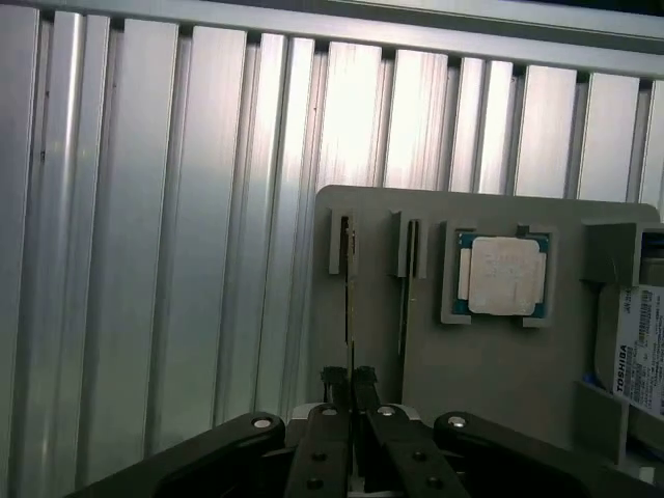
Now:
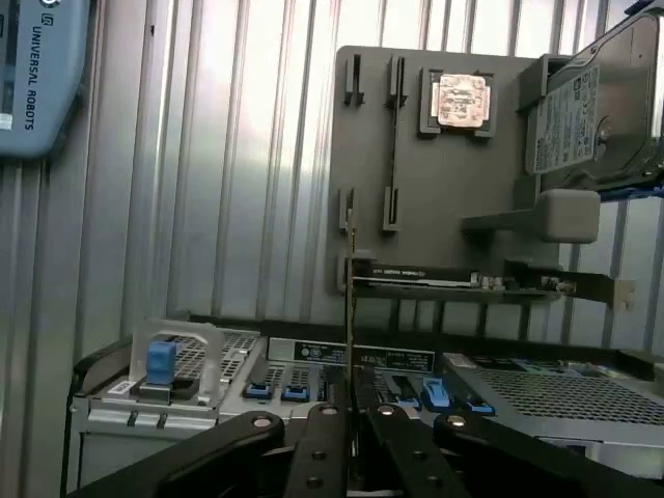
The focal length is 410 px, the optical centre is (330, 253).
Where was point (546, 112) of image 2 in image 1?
[638, 310]
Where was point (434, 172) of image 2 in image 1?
[460, 374]
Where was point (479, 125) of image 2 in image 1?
[530, 311]
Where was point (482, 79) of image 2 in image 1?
[535, 243]
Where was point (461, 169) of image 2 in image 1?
[499, 368]
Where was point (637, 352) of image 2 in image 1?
out of view
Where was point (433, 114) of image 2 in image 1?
[461, 296]
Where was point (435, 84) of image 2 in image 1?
[464, 252]
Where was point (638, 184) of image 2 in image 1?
out of view
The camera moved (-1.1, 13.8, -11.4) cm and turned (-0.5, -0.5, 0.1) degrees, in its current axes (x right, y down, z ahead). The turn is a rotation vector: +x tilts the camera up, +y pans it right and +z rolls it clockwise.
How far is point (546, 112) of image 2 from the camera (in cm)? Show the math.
Match in image 1: (638, 310)
Lens distortion: small
Without the rotation = (638, 310) rotated by (0.5, 0.5, -0.1) degrees = (643, 306)
Parallax in y = 306 - 112 = 194 px
Pixels from centre = 306 - 253 = 53 px
Depth = (focal length * move down - pixels from centre * move ahead) / parallax = (410 * 13.8 - 53 * (-11.4)) / 194 = (5658 - (-604.2)) / 194 = 6262.2 / 194 = 32.3 cm
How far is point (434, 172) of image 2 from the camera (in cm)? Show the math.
Match in image 1: (460, 374)
Lens distortion: small
Without the rotation = (460, 374) rotated by (0.5, 0.5, -0.1) degrees = (464, 370)
Parallax in y = 370 - 172 = 198 px
Pixels from centre = 370 - 253 = 117 px
Depth = (focal length * move down - pixels from centre * move ahead) / parallax = (410 * 13.8 - 117 * (-11.4)) / 198 = (5658 - (-1333.8)) / 198 = 6991.8 / 198 = 35.3 cm
